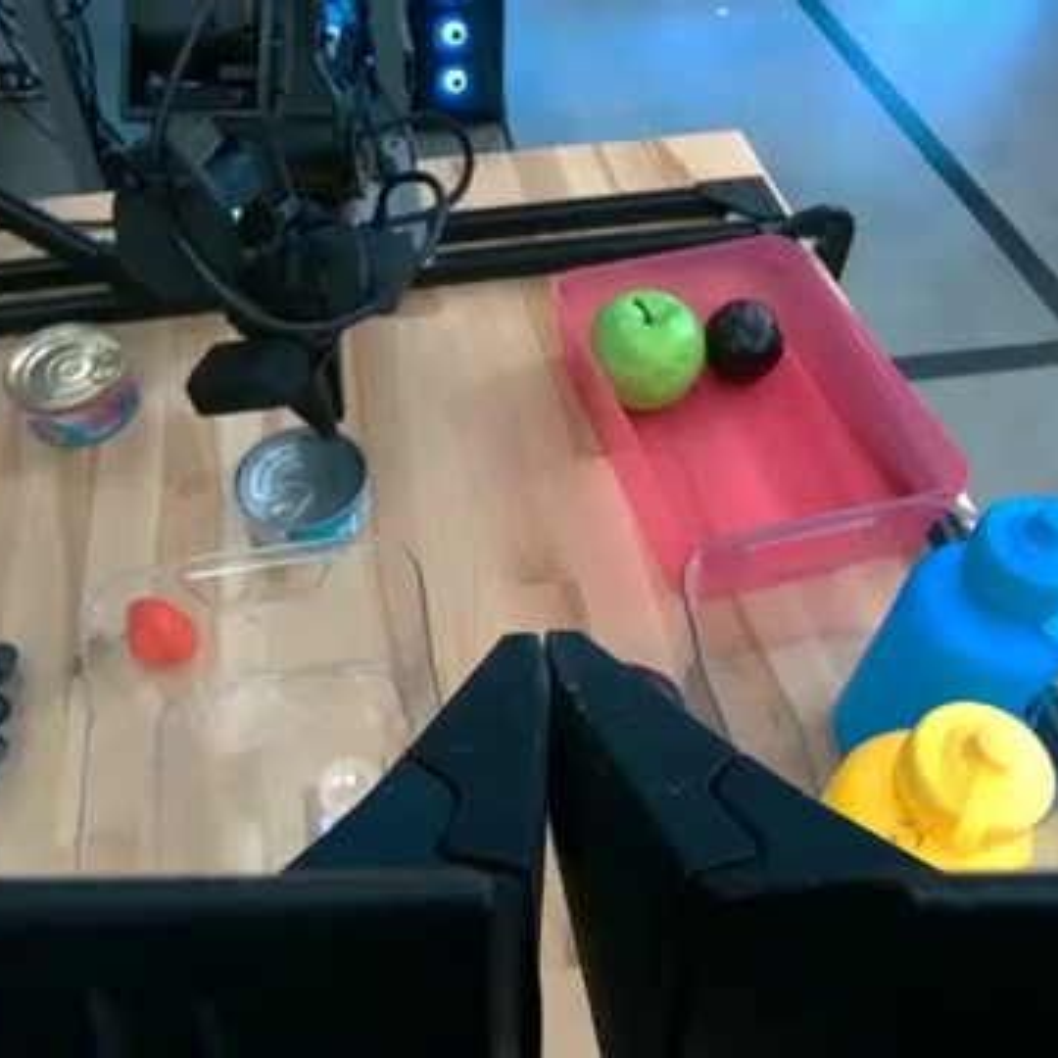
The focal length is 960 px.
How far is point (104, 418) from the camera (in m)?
0.662
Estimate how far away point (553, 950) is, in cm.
46.3
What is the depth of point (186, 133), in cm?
44.9
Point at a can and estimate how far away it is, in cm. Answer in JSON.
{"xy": [72, 386], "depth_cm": 65.1}
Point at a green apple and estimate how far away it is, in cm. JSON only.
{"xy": [645, 333], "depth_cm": 63.6}
